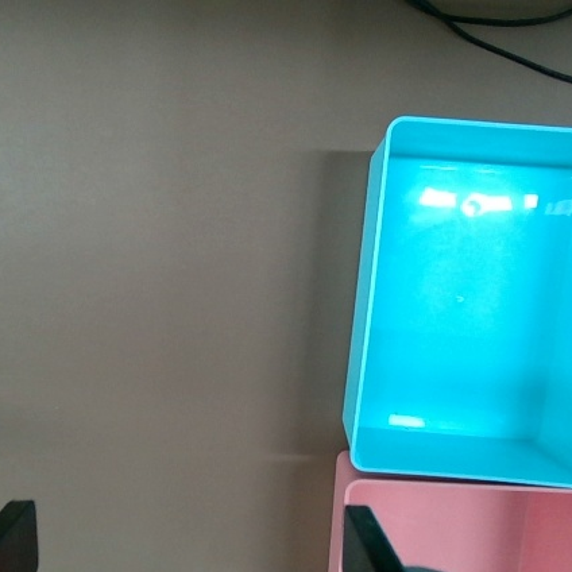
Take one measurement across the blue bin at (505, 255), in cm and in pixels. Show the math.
Physical span ≈ 32.2 cm
Edge pixels: (481, 479), (520, 126)
Span in pixels = √((520 − 481)² + (479 − 126)²) = 355 px
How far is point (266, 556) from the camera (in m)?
0.613
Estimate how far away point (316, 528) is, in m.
0.607
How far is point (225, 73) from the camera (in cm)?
54.5
